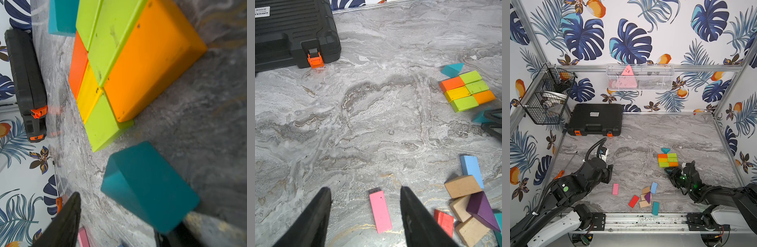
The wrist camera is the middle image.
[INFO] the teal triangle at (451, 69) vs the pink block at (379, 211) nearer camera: The pink block.
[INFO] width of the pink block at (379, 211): 3.0 cm.
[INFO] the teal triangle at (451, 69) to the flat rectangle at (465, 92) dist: 7.2 cm.
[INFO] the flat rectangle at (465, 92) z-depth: 37.2 cm.
